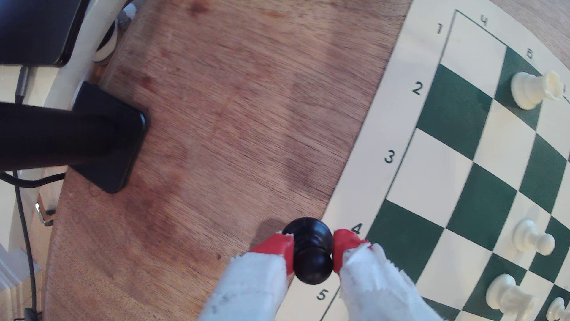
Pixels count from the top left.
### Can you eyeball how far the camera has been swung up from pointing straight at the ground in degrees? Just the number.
2

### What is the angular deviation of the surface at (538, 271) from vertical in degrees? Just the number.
89

